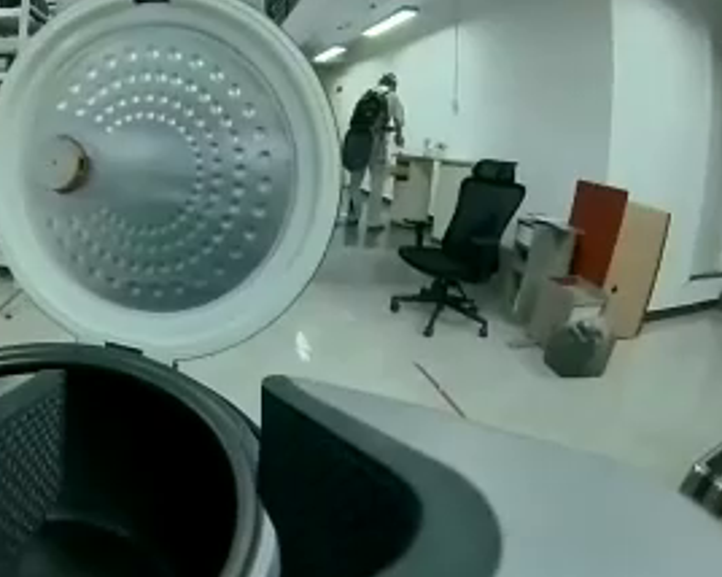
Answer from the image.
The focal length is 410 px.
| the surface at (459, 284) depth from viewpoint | 3.16 metres |
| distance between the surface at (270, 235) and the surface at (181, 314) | 0.09 metres |
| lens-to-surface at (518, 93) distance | 3.39 metres |
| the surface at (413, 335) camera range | 2.73 metres |
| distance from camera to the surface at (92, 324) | 0.26 metres |
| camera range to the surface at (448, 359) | 2.51 metres |
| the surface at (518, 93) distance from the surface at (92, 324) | 3.85 metres |
